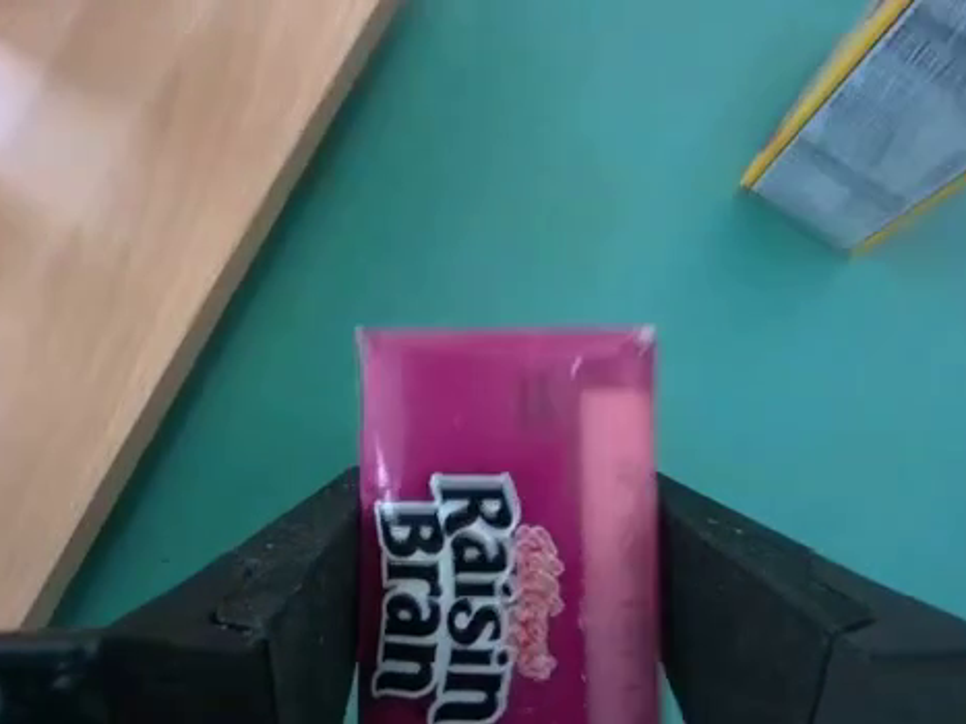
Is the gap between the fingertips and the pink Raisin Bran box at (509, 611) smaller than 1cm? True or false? False
